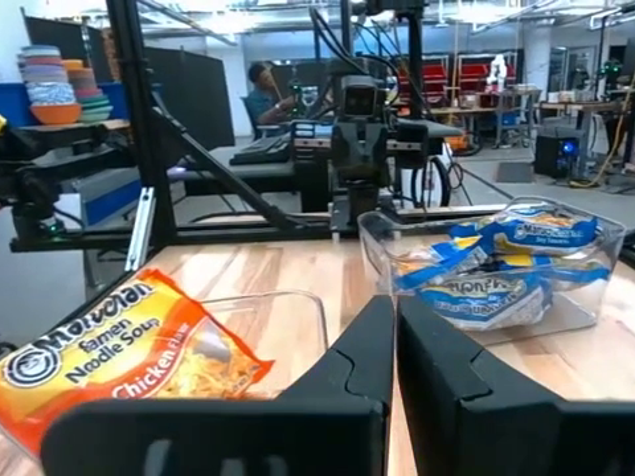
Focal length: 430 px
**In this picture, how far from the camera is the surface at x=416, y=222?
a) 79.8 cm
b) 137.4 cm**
a)

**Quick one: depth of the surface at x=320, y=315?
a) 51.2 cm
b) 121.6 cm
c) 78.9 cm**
a)

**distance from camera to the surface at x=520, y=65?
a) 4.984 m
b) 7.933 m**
a)

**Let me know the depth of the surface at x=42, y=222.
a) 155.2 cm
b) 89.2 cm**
b)

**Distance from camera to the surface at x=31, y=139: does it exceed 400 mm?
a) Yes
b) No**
a)

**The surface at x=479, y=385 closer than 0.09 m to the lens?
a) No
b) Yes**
b)

